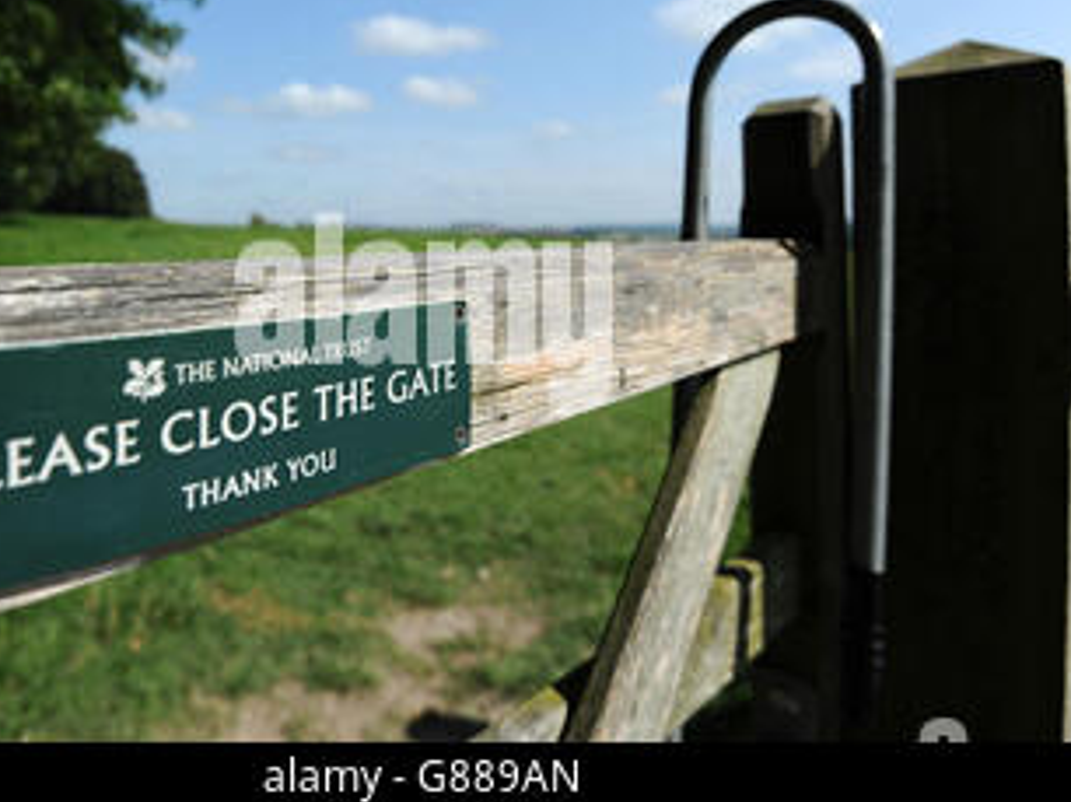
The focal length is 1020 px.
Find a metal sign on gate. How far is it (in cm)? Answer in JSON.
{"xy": [148, 443], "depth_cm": 39.6}
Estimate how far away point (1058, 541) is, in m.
0.72
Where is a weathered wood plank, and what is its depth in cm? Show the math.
Location: (677, 562)
Edge pixels: (607, 740), (754, 358)
Span in the image = sqrt((754 - 607)^2 + (740 - 358)^2) = 409 px
True span: about 26.0 cm
Depth = focal length * true span / span in the image = 1020 * 26.0 / 409 = 64.8 cm
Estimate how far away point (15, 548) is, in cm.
36.8
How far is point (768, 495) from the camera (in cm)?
82.2
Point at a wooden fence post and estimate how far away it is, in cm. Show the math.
Location: (988, 401)
Edge pixels: (988, 50), (988, 737)
Span in the image = 737 - 50 = 687 px
True span: about 49.8 cm
Depth = focal length * true span / span in the image = 1020 * 49.8 / 687 = 73.9 cm
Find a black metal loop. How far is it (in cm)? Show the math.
Location: (862, 239)
Edge pixels: (785, 1), (883, 569)
Span in the image = sqrt((883 - 785)^2 + (569 - 1)^2) = 576 px
True span: about 40.8 cm
Depth = focal length * true span / span in the image = 1020 * 40.8 / 576 = 72.2 cm
